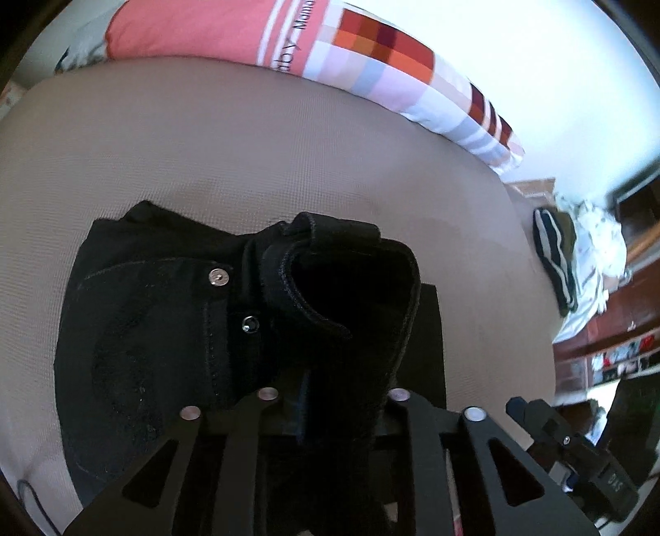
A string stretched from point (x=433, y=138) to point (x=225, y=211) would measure 0.426m.
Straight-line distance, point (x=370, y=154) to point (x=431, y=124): 0.218m.
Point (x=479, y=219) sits 0.370m from the camera.
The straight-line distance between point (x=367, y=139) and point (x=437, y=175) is 0.132m.
